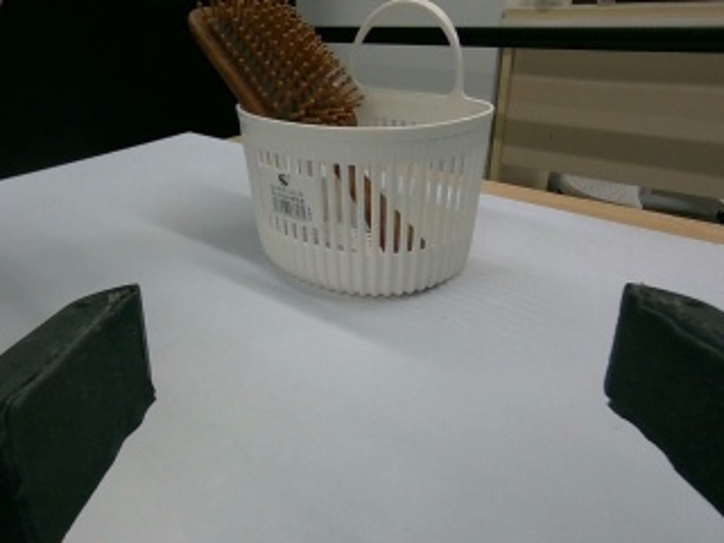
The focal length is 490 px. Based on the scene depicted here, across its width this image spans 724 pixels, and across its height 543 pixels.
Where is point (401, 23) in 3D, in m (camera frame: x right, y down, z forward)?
(0.118, -0.750, 1.489)

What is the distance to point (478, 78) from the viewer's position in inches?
56.07

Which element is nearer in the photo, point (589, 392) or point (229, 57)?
point (589, 392)

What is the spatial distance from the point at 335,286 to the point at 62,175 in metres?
0.401

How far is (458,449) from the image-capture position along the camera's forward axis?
196mm

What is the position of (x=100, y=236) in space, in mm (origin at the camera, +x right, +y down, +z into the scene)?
(-206, -28, 376)

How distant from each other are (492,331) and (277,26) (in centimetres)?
24.2

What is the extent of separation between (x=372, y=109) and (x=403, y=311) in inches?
6.06

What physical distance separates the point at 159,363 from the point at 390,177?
0.150 m

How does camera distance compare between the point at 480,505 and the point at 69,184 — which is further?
the point at 69,184

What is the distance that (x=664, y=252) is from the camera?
0.345m

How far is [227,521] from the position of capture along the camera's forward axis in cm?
16.6

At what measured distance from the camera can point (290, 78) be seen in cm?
31.7

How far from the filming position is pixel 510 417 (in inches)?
8.30

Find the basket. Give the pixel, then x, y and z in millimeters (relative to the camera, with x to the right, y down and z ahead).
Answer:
(365, 213), at (2, -31, 266)

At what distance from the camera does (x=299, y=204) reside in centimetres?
27.4

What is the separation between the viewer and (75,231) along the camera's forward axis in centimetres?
38.1

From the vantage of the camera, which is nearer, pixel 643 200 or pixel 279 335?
pixel 279 335
